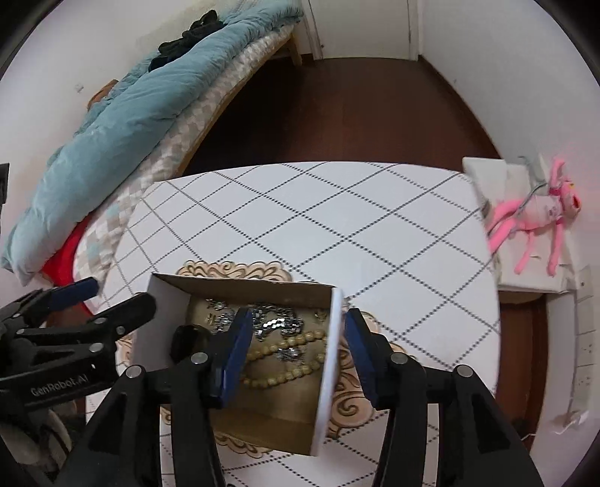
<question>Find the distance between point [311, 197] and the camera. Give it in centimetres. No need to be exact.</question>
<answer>28 centimetres or so.</answer>
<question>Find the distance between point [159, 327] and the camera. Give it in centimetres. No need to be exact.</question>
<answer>20 centimetres or so.</answer>
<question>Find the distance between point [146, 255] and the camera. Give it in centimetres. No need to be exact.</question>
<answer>30 centimetres or so.</answer>
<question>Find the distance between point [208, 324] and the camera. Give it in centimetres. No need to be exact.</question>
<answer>23 centimetres or so.</answer>
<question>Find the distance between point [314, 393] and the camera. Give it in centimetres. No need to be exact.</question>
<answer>18 centimetres or so.</answer>
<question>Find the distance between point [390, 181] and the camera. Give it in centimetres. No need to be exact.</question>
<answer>26 centimetres or so.</answer>
